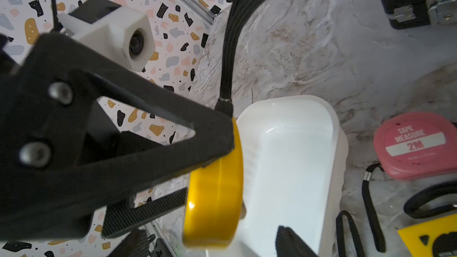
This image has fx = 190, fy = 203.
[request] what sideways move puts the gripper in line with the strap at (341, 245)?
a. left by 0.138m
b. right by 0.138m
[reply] b. right by 0.138m
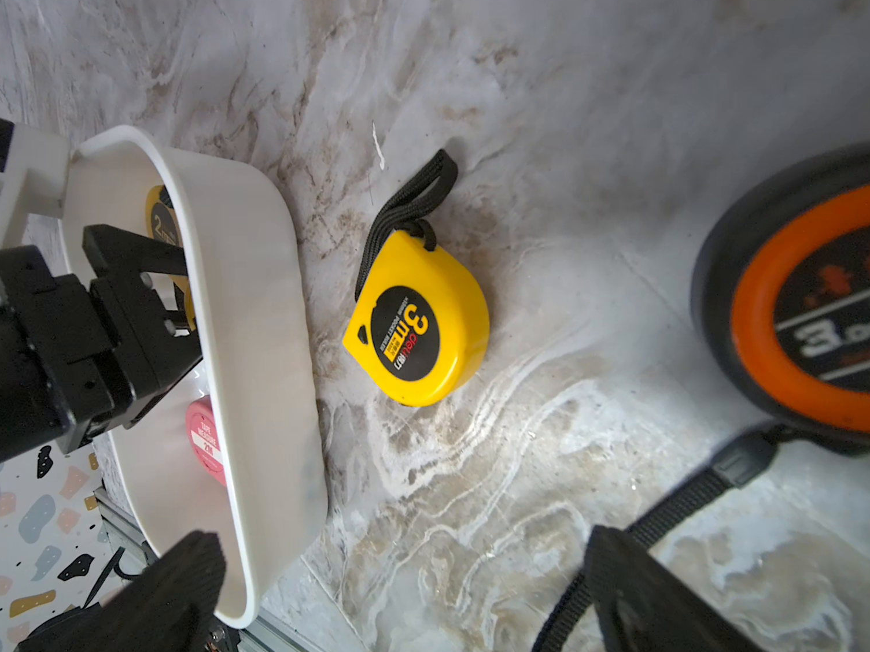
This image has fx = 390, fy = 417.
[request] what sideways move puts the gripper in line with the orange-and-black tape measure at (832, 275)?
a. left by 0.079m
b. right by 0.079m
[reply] b. right by 0.079m
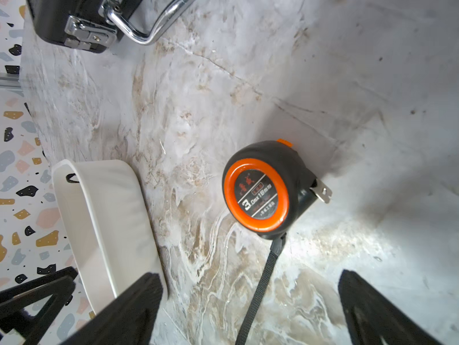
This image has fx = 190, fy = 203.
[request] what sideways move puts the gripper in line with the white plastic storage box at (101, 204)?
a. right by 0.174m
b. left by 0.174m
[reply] b. left by 0.174m
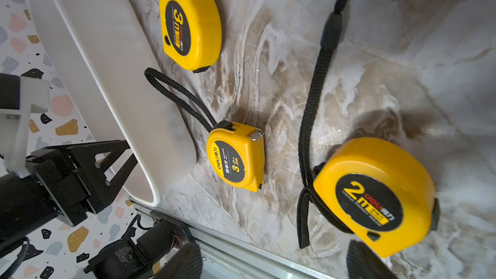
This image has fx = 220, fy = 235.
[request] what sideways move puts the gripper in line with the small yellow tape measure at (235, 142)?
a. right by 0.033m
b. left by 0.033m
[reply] b. left by 0.033m
